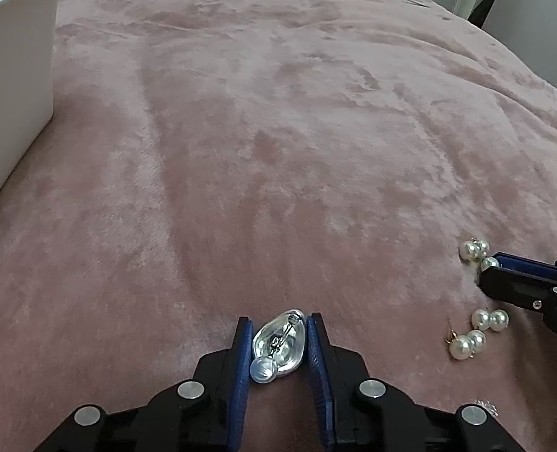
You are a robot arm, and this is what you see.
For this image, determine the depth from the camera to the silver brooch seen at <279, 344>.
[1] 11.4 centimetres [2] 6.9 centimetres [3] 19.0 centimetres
1

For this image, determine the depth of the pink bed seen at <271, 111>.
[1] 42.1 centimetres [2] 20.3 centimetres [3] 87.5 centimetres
2

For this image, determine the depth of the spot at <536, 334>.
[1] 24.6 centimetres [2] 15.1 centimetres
2

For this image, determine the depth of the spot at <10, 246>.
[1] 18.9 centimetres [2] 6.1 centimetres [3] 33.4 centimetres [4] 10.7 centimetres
4

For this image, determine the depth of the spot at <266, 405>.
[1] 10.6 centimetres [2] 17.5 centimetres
1

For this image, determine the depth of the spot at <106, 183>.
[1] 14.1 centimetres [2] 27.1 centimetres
1

